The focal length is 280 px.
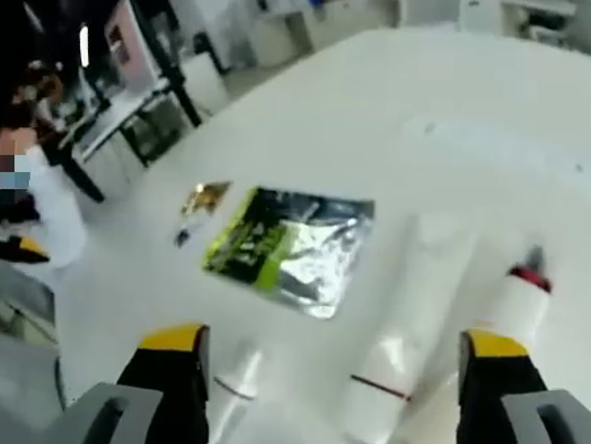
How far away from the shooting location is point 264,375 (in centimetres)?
18.9

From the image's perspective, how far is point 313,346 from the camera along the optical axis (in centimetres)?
19.3

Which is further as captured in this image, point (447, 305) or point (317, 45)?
point (317, 45)

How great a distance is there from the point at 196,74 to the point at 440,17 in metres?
1.604

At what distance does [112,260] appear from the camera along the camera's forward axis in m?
0.364

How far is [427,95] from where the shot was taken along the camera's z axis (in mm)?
368

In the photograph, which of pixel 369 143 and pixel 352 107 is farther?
pixel 352 107

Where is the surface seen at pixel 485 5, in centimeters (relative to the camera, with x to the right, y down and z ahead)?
(125.2, -146.2, 112.1)

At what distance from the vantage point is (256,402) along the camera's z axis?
0.175m

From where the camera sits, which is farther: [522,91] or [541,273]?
[522,91]

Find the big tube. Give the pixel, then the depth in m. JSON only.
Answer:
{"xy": [411, 322], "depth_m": 0.173}

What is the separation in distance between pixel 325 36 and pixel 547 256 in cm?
281.0

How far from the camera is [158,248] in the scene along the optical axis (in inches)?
13.28

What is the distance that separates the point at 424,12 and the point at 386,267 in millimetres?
1600

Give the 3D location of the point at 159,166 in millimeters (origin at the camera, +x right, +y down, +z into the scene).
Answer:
(-285, -111, 525)

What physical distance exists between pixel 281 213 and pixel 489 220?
0.206 metres

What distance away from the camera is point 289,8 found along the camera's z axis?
2.405 metres

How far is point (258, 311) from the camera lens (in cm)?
22.9
